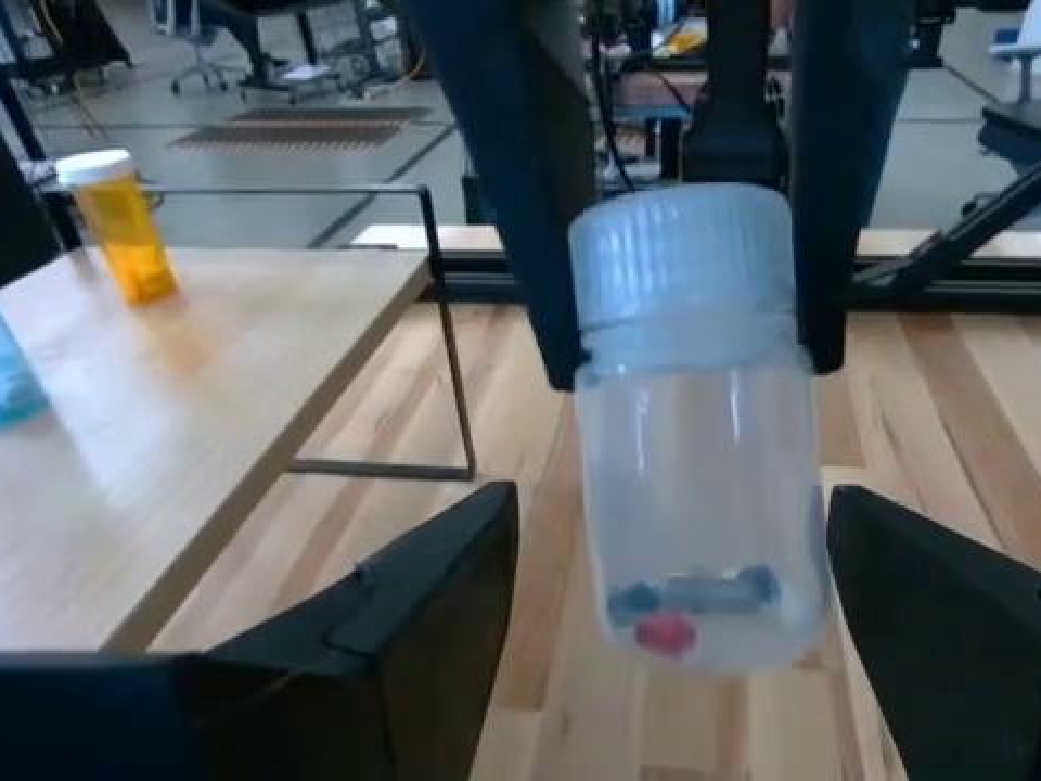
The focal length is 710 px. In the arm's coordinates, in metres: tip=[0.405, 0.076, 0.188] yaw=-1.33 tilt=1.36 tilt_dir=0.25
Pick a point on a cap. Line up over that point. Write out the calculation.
Cap: pixel (677, 248)
Spot straight below the gripper: (687, 518)
Offset right in the picture ≈ -0.001 m
Offset up in the picture ≈ 0.006 m
Picture right, in the arm's axes = (cos(yaw), sin(yaw)) = (cos(-1.33), sin(-1.33)) = (0.238, -0.971)
Picture up, in the arm's axes = (-sin(yaw), cos(yaw)) = (0.971, 0.238)
Move = offset right * picture right + offset up * picture up = -0.001 * (0.238, -0.971) + 0.006 * (0.971, 0.238) = (0.006, 0.002) m
Target = tip + move = (0.405, 0.076) + (0.006, 0.002) = (0.411, 0.078) m
Distance to move = sqrt(0.006^2 + 0.002^2) = 0.006 m
Lined up to begin with (within 0.02 m)? 0.006 < 0.02, so yes
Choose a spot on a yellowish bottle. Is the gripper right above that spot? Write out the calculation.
Yellowish bottle: pixel (94, 174)
Spot straight below the gripper: (687, 518)
Offset right in the picture ≈ -0.223 m
Offset up in the picture ≈ 0.203 m
Picture right, in the arm's axes = (cos(yaw), sin(yaw)) = (cos(-1.33), sin(-1.33)) = (0.238, -0.971)
Picture up, in the arm's axes = (-sin(yaw), cos(yaw)) = (0.971, 0.238)
Move = offset right * picture right + offset up * picture up = -0.223 * (0.238, -0.971) + 0.203 * (0.971, 0.238) = (0.144, 0.265) m
Target = tip + move = (0.405, 0.076) + (0.144, 0.265) = (0.549, 0.341) m
Distance to move = sqrt(0.144^2 + 0.265^2) = 0.302 m
Lined up (within 0.02 m)? 0.302 >= 0.02, so no
